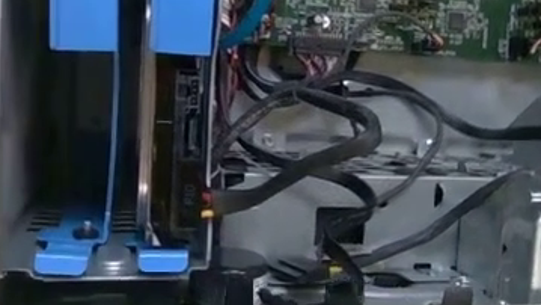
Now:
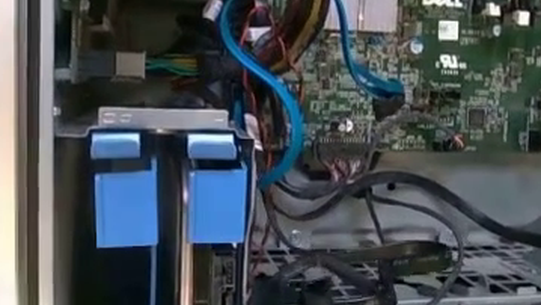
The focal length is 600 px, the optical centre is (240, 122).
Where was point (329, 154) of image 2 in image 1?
[305, 49]
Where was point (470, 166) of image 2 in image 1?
[449, 76]
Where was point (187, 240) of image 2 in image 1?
[149, 51]
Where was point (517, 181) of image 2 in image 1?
[497, 95]
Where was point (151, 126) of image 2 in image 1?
out of view
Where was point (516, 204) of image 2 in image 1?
[495, 118]
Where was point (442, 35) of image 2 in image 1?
out of view
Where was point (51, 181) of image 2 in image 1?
out of view
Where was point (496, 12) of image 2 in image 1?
out of view
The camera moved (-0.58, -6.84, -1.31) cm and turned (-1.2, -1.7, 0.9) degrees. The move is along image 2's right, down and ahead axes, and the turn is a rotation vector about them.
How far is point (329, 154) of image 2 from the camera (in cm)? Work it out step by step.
In image 1: (305, 49)
Lens distortion: small
Corrected for the turn = (305, 49) rotated by (1.2, 1.7, -0.9) degrees = (322, 35)
Parallax in y = 35 - 154 = -119 px
Pixels from centre = 35 - 122 = -87 px
Depth = (focal length × move down - pixels from centre × move ahead) / parallax = (600 × (-6.84) - (-87) × (-1.31)) / (-119) = (-4104 - 113.97) / (-119) = -4217.97 / (-119) = 35.4 cm
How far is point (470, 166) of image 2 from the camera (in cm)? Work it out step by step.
In image 1: (449, 76)
Lens distortion: small
Corrected for the turn = (449, 76) rotated by (1.2, 1.7, -0.9) degrees = (469, 59)
Parallax in y = 59 - 166 = -107 px
Pixels from centre = 59 - 122 = -63 px
Depth = (focal length × move down - pixels from centre × move ahead) / parallax = (600 × (-6.84) - (-63) × (-1.31)) / (-107) = (-4104 - 82.53) / (-107) = -4186.53 / (-107) = 39.1 cm
